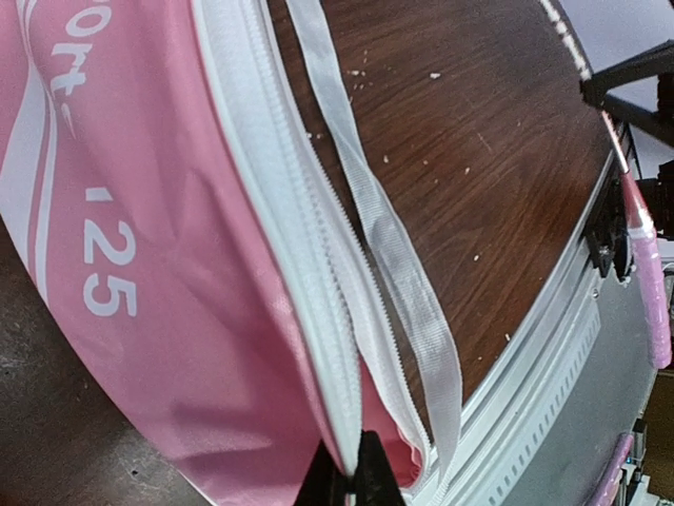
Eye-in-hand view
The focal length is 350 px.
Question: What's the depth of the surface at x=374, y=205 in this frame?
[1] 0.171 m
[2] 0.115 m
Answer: 1

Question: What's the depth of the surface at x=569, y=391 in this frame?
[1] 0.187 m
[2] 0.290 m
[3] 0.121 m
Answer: 2

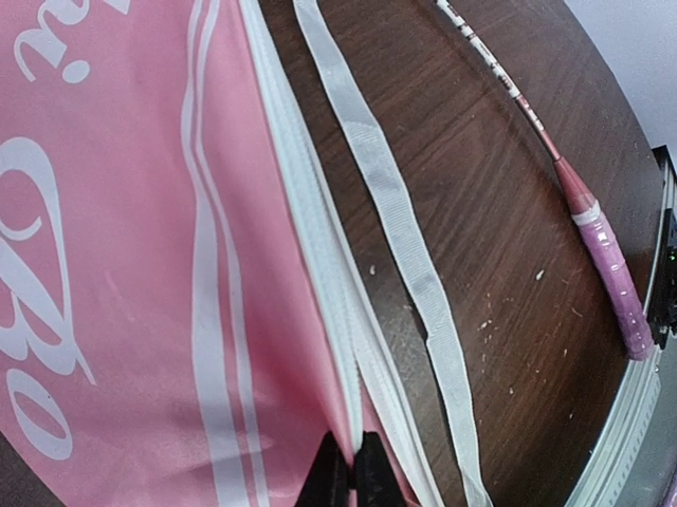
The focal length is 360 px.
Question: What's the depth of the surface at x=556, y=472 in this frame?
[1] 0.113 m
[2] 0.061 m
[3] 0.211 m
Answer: 3

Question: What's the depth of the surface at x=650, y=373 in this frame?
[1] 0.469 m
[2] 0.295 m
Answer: 2

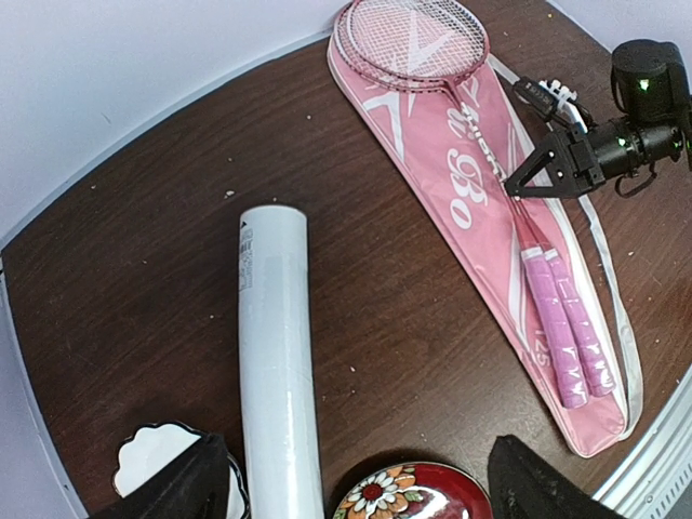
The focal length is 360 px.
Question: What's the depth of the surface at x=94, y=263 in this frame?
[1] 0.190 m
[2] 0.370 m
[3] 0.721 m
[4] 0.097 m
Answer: 2

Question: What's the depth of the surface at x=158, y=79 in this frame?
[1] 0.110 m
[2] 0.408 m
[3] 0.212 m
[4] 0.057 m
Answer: 2

